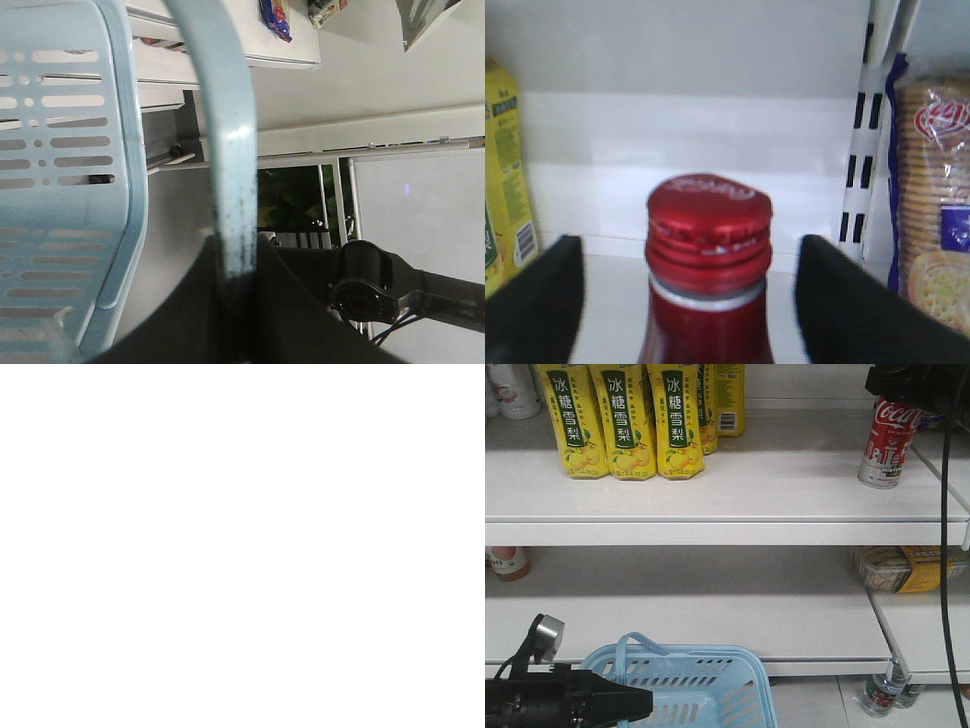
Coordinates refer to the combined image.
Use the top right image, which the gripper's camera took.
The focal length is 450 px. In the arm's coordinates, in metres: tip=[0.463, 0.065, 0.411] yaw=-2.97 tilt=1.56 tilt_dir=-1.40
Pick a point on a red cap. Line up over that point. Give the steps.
Red cap: pixel (709, 218)
Going straight down, the gripper lands at: (690, 268)
Gap right in the image: about 0.004 m
Gap up in the image: about -0.026 m, ignoring height (the point only appears above the landing spot because of the viewpoint)
Image right, in the arm's axes = (cos(yaw), sin(yaw)) = (cos(-2.97), sin(-2.97)) = (-0.985, -0.171)
Image up, in the arm's axes = (-sin(yaw), cos(yaw)) = (0.171, -0.985)
Move = gap right * image right + gap up * image up = 0.004 * (-0.985, -0.171) + (-0.026) * (0.171, -0.985) = (-0.008, 0.025) m
Goal = tip + move = (0.463, 0.065) + (-0.008, 0.025) = (0.455, 0.090) m
Distance to move = sqrt((-0.008)^2 + 0.025^2) = 0.026 m
Lined up before the move (within 0.02 m)? 0.026 >= 0.02, so no
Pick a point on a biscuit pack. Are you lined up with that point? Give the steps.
Biscuit pack: pixel (944, 215)
Going straight down, the gripper lands at: (690, 268)
Gap right in the image: about 0.146 m
Gap up in the image: about 0.128 m
Image right, in the arm's axes = (cos(yaw), sin(yaw)) = (cos(-2.97), sin(-2.97)) = (-0.985, -0.171)
Image up, in the arm's axes = (-sin(yaw), cos(yaw)) = (0.171, -0.985)
Move = gap right * image right + gap up * image up = 0.146 * (-0.985, -0.171) + 0.128 * (0.171, -0.985) = (-0.122, -0.151) m
Goal = tip + move = (0.463, 0.065) + (-0.122, -0.151) = (0.341, -0.086) m
Distance to move = sqrt((-0.122)^2 + (-0.151)^2) = 0.194 m
Lined up (within 0.02 m)? 0.194 >= 0.02, so no
